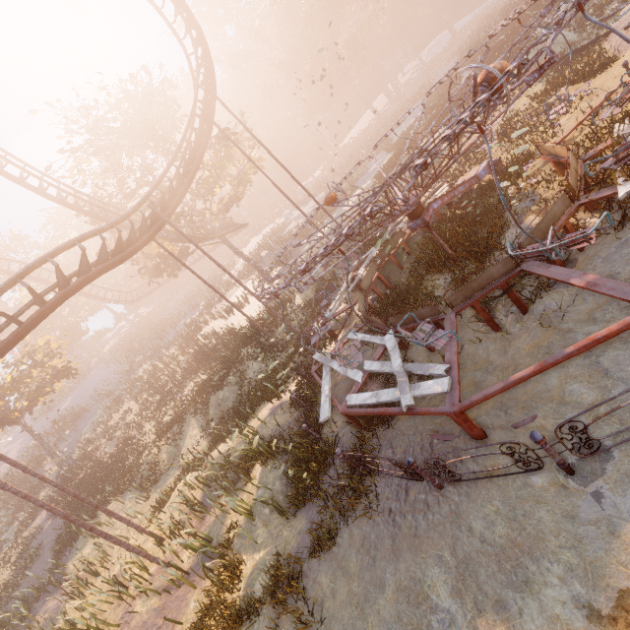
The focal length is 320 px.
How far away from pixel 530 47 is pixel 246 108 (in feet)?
183

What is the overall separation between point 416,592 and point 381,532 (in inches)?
45.7

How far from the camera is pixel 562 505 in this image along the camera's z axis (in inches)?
167

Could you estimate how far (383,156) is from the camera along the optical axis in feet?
121

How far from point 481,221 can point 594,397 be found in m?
7.07

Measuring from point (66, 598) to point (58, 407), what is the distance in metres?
41.4

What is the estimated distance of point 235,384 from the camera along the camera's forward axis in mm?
18625

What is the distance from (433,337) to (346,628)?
515cm

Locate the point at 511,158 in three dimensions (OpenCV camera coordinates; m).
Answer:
(7.50, -5.96, 12.02)

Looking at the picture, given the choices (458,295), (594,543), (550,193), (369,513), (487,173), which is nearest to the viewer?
(594,543)

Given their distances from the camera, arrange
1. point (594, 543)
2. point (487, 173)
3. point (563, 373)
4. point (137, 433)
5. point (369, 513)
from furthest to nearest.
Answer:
point (137, 433) > point (487, 173) > point (369, 513) > point (563, 373) > point (594, 543)

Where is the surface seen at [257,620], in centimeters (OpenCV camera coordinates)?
(-121, 644, 663)

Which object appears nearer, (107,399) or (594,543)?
(594,543)

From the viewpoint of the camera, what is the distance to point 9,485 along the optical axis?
895 cm

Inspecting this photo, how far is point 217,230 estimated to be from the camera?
29359 millimetres

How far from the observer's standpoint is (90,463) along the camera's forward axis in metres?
25.2

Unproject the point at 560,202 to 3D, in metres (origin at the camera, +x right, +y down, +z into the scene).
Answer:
(5.10, -2.34, 6.54)

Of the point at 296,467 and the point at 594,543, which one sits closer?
the point at 594,543

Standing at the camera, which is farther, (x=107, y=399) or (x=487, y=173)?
(x=107, y=399)

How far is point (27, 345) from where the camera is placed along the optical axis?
28016 mm

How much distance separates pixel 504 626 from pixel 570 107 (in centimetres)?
1499

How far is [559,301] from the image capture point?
660 cm

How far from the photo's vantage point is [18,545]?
22.3 metres
